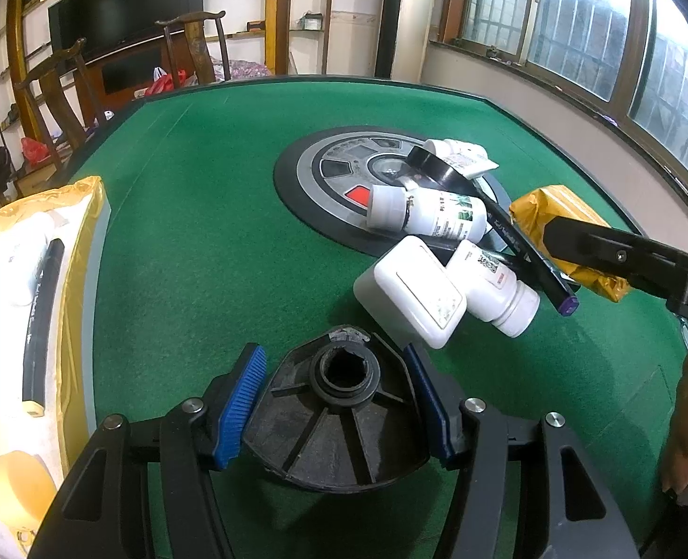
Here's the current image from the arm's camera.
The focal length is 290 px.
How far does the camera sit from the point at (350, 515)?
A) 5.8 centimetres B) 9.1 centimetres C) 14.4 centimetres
B
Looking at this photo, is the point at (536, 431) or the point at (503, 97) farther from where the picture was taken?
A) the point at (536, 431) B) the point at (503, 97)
B
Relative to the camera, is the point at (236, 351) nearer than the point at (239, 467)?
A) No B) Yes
A
